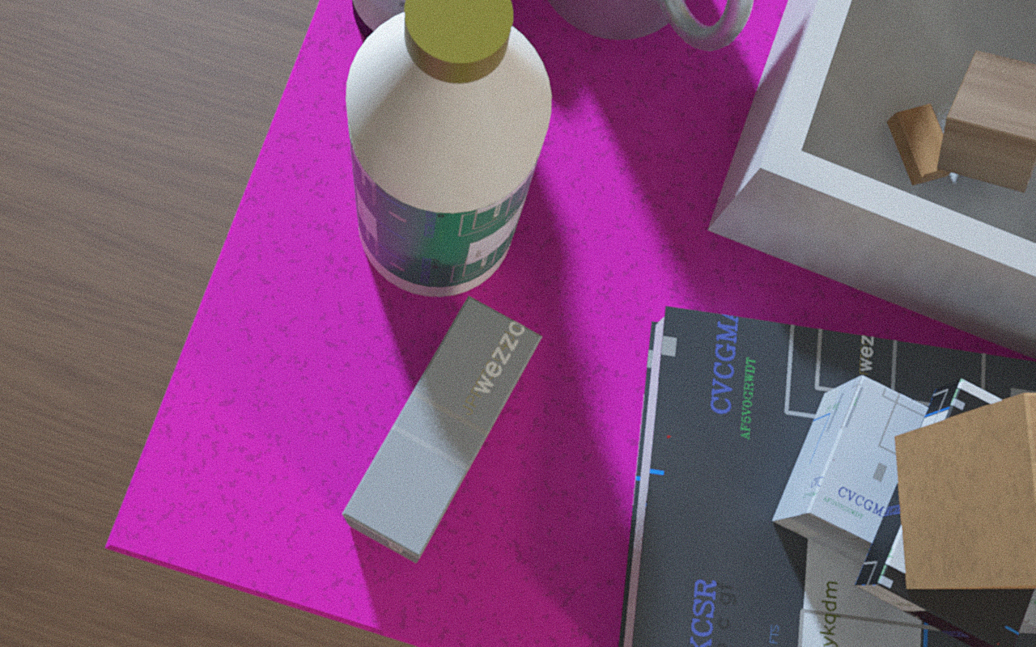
So how far away from us is the box near x=440, y=429 in this picture? -> 40.9 cm.
So how far away from us is the spot at x=666, y=323 in this picture? -> 46.5 cm.
So how far away from us is the bottle near x=444, y=141 in this picture? -> 34.9 cm.
